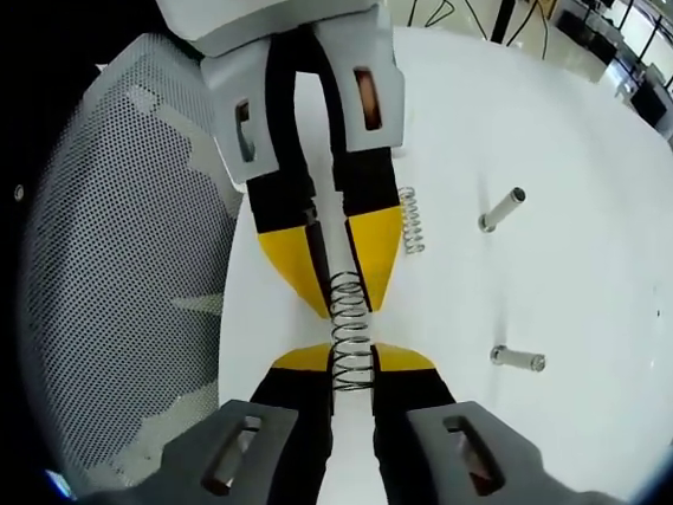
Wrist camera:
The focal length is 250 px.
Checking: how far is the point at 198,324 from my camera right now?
20.3 centimeters.

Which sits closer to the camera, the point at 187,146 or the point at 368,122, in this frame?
The point at 368,122.

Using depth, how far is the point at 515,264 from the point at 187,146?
30.8 centimeters.

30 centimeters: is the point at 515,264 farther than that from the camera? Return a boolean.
False

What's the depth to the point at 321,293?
10.5 centimeters.

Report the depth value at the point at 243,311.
19.5 centimeters.

